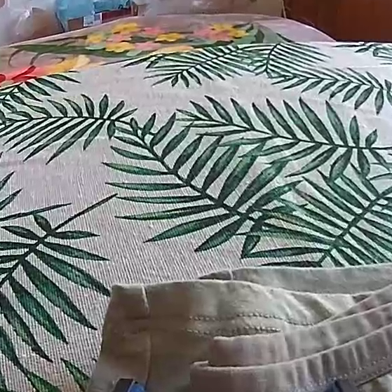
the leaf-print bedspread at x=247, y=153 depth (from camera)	21 cm
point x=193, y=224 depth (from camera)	17 cm
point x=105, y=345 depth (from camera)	12 cm
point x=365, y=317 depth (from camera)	12 cm
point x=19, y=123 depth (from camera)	25 cm
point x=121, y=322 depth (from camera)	12 cm
